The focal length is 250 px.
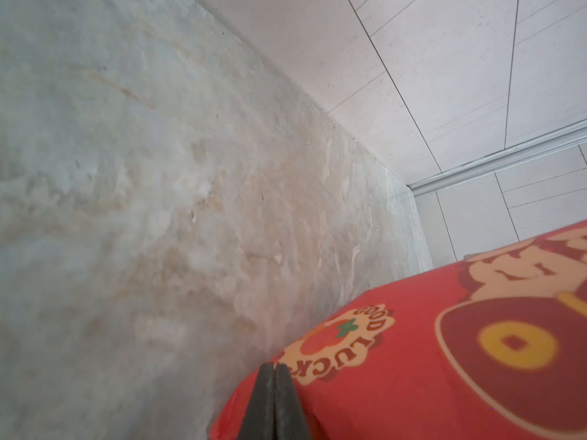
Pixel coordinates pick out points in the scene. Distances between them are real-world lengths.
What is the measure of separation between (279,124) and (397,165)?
1.480 feet

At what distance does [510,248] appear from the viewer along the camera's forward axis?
0.14 metres

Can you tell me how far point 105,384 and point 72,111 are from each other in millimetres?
96

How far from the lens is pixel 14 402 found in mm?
58

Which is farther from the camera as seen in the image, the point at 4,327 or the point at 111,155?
the point at 111,155

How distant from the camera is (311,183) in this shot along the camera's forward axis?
9.33 inches

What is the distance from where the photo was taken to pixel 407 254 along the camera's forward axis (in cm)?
45.8

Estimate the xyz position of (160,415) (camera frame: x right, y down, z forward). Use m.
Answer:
(-0.050, 0.069, 0.085)

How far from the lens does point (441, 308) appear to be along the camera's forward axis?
109 millimetres

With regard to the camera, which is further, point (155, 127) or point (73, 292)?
point (155, 127)

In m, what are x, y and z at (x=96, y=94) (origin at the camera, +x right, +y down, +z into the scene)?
(-0.084, -0.050, 0.099)

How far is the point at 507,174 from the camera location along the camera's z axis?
2.219 ft

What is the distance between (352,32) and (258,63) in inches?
4.90

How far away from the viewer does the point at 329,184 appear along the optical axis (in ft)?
0.88

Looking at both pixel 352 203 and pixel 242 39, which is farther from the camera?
pixel 352 203

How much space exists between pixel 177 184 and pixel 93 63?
58 millimetres

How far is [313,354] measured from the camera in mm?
114
